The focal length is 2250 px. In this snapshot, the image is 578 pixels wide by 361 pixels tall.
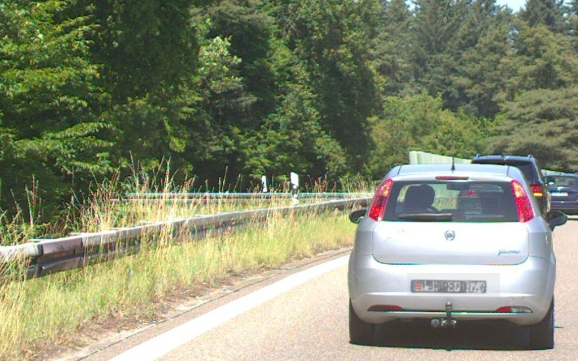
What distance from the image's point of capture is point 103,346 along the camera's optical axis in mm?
17457

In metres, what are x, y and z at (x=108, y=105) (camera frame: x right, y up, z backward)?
(-3.44, 1.43, -42.91)

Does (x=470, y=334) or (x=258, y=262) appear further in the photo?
(x=258, y=262)

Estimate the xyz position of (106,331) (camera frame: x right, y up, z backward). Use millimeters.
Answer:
(-1490, -1225, -18342)

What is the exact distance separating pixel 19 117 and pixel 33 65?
1.85 meters

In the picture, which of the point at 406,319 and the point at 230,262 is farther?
the point at 230,262

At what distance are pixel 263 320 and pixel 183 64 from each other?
22.7 meters

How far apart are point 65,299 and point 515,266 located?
3.80m

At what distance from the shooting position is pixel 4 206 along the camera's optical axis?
3685 centimetres

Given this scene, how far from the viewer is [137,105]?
4300cm

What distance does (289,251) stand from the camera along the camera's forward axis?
30946 mm

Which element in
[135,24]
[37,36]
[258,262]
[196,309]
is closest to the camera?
[196,309]

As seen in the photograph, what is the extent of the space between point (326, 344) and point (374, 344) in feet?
4.05

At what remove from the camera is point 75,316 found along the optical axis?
18.0 m

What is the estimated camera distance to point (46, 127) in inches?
1461

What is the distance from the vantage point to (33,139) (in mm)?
34869

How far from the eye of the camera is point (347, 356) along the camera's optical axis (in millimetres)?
17256

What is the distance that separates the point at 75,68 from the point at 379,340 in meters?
19.8

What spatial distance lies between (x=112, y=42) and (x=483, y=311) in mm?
27367

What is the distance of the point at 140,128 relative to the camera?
43054 millimetres

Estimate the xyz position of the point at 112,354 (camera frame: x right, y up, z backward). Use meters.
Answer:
(-1.33, -1.30, -17.03)

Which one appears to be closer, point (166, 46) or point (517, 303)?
point (517, 303)

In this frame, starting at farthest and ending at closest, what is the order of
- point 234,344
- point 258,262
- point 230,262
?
point 258,262 > point 230,262 > point 234,344
